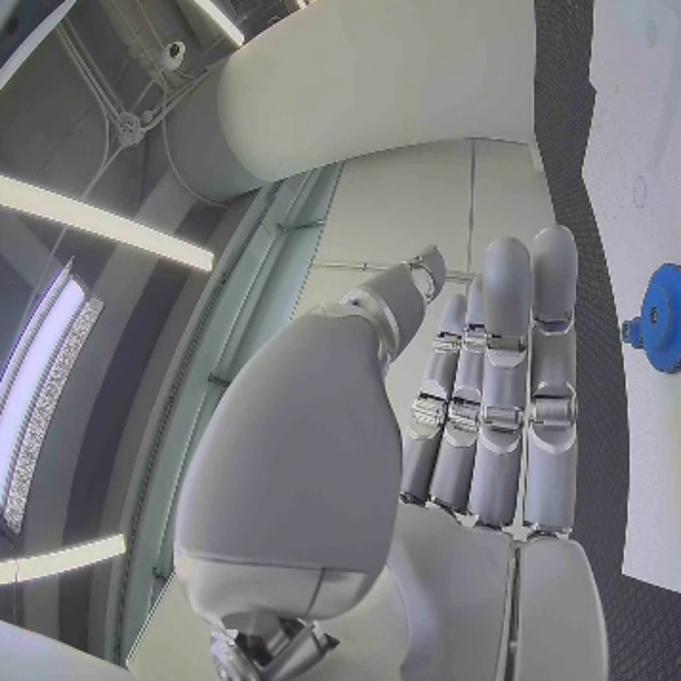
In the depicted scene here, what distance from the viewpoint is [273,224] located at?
2074 mm

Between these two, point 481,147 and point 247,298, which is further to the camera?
point 247,298

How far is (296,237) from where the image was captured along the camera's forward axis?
201.1 cm

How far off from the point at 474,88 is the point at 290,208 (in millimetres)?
1666

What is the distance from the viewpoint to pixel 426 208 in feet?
4.130

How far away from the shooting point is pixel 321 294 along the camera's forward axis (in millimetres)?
1381

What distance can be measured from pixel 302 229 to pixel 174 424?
1.528 m

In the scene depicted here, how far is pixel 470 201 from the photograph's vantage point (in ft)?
3.790

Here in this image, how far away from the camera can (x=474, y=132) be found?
3.256ft

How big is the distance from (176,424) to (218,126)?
161.1 cm

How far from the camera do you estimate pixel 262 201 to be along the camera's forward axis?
186.3 cm

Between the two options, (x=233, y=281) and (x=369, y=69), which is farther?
(x=233, y=281)

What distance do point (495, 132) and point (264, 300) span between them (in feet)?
5.674

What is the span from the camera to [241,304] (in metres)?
1.991

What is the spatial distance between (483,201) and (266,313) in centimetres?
154.1

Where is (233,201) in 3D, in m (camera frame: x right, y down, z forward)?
(-0.839, -0.854, 1.833)

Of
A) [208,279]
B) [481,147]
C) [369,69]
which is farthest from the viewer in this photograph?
[208,279]

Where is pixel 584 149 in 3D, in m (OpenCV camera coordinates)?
(0.308, -0.208, 0.205)

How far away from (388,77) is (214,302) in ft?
5.281

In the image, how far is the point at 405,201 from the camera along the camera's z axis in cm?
133.2

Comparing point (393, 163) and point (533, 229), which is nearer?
point (533, 229)

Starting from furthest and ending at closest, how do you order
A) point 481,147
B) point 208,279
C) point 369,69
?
1. point 208,279
2. point 481,147
3. point 369,69

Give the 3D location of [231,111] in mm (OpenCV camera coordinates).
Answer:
(-642, -1027, 1209)
